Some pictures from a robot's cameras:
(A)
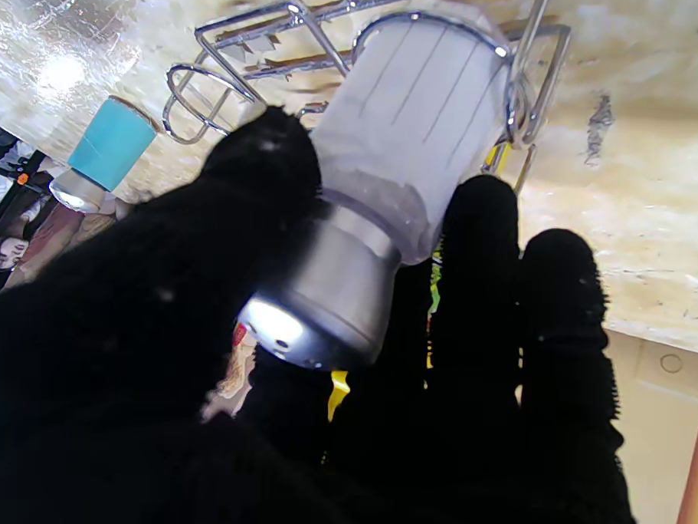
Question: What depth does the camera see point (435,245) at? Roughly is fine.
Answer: Somewhere near 4 inches.

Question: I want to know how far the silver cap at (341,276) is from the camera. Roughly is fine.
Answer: I'd estimate 4 inches.

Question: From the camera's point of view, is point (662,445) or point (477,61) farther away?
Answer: The farther one is point (662,445).

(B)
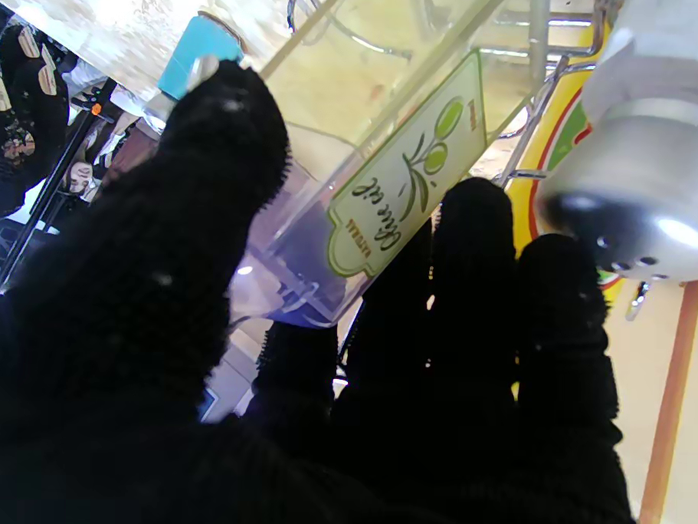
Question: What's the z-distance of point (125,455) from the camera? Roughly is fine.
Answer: About 2 inches from the camera.

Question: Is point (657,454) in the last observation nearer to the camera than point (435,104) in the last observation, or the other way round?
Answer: Point (435,104) in the last observation.

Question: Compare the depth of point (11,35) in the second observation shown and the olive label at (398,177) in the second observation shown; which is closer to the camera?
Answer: The olive label at (398,177) in the second observation shown sits closer.

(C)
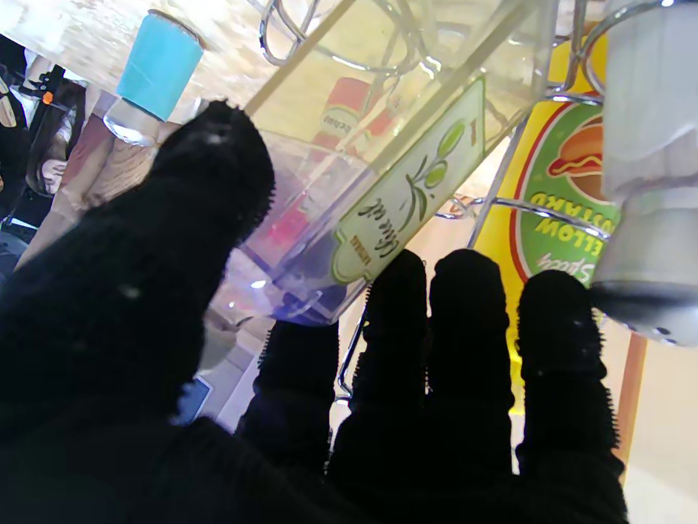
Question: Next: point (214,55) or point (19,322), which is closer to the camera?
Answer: Looks like point (19,322).

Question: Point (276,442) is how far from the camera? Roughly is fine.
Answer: I'd say 4 inches.

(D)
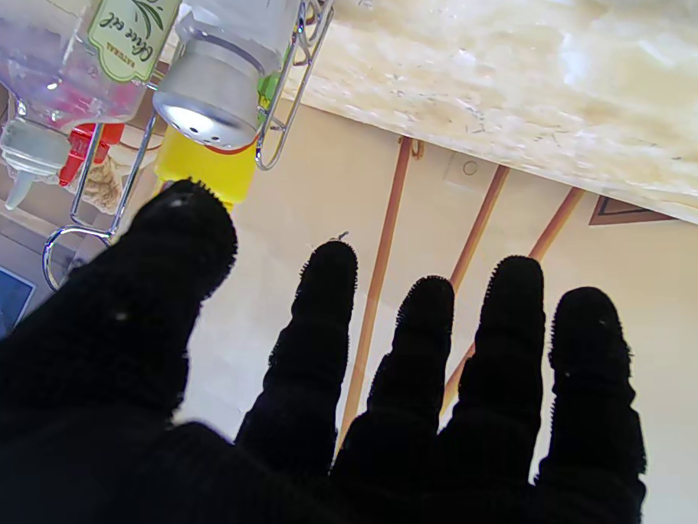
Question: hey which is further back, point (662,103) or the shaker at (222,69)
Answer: My answer is point (662,103).

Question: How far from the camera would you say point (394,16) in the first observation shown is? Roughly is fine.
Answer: Close to 5 inches.

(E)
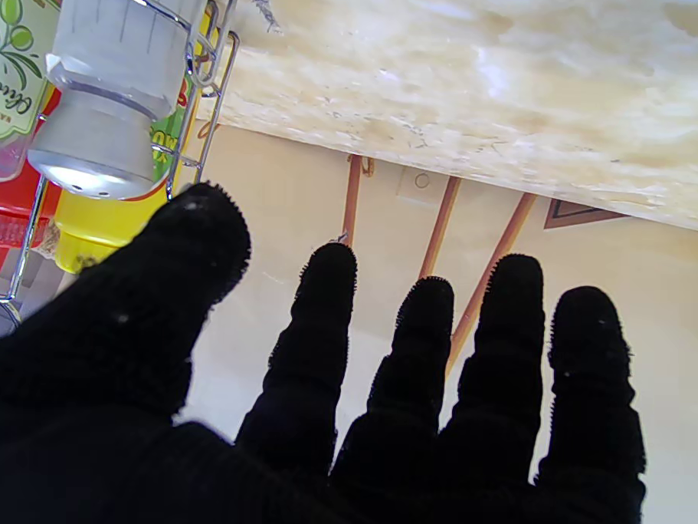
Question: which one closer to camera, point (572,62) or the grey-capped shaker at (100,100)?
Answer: I'd say the grey-capped shaker at (100,100).

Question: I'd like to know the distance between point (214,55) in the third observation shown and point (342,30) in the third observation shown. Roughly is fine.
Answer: approx 11 inches

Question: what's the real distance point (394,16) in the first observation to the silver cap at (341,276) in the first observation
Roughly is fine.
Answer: Around 3 inches.

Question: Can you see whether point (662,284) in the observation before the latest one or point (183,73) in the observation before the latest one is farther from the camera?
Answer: Point (662,284) in the observation before the latest one, by depth.

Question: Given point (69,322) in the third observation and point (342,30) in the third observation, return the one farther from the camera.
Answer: Looks like point (342,30) in the third observation.

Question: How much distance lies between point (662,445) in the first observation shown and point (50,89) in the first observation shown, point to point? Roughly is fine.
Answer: ~23 inches

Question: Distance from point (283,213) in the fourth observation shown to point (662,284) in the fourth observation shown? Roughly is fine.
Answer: I'd say 14 inches.

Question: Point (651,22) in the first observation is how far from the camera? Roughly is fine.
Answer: Estimated at 4 inches.

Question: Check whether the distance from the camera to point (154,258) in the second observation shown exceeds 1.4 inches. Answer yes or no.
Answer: Yes.

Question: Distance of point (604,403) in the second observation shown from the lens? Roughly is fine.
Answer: The depth is 4 inches.

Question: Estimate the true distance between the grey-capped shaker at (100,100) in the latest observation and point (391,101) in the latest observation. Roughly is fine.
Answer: Roughly 6 inches in a straight line.

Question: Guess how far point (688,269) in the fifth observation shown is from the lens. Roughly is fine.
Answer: I'd say 13 inches.

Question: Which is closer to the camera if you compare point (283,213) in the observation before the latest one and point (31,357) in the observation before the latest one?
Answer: I'd say point (31,357) in the observation before the latest one.

